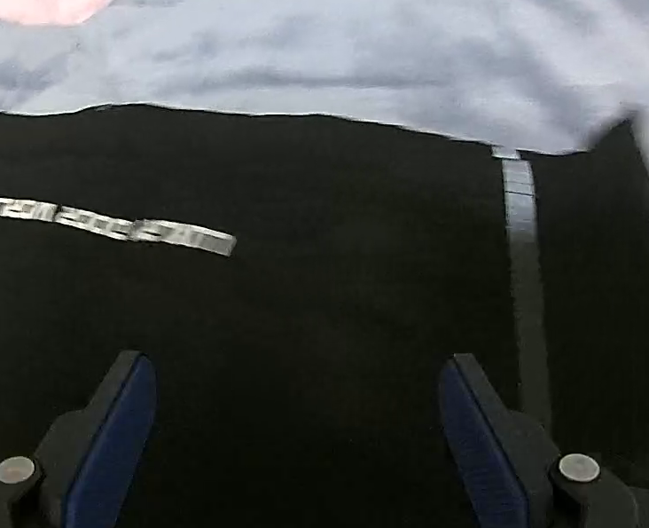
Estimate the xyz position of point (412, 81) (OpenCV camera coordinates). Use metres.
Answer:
(0.051, -0.103, 0.295)

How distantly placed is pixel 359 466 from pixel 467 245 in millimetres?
93

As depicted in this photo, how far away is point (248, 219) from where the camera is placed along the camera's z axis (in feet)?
0.692

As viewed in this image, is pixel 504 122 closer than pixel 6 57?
Yes

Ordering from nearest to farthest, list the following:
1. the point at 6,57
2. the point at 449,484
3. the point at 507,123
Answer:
the point at 449,484 < the point at 507,123 < the point at 6,57

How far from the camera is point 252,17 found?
0.338m

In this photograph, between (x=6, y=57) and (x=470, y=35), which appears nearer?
(x=470, y=35)

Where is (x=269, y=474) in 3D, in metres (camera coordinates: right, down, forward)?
(-0.017, 0.067, 0.164)

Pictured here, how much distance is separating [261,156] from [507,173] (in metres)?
0.107

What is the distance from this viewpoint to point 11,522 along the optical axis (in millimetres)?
61

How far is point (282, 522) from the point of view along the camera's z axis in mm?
157

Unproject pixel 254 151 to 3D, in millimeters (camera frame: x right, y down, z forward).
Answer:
(-30, -48, 230)

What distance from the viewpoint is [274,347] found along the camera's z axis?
18.4cm

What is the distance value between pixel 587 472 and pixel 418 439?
10.0cm

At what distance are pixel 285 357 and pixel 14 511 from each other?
0.403ft

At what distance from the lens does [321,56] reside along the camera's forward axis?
1.030 feet

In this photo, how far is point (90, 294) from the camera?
0.628 feet

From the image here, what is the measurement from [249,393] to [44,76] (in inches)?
12.73

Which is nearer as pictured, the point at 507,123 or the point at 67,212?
the point at 67,212

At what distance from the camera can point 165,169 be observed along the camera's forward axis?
0.225 meters

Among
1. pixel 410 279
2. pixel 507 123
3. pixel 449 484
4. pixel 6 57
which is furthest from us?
pixel 6 57

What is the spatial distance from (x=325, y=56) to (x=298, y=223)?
151mm

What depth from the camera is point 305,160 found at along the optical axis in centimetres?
22.6
